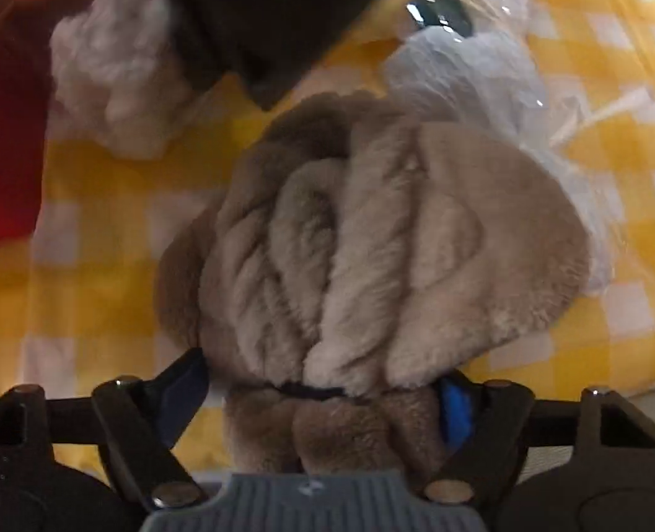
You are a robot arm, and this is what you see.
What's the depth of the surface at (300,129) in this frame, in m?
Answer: ~0.112 m
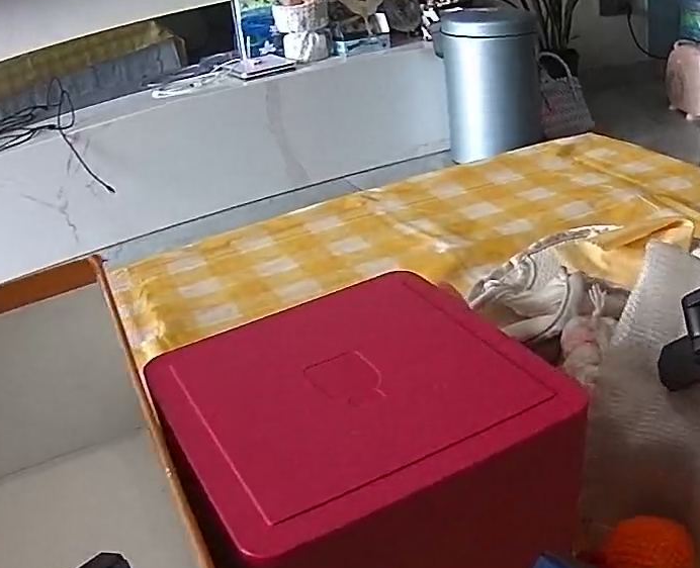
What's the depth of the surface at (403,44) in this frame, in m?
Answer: ~1.879 m
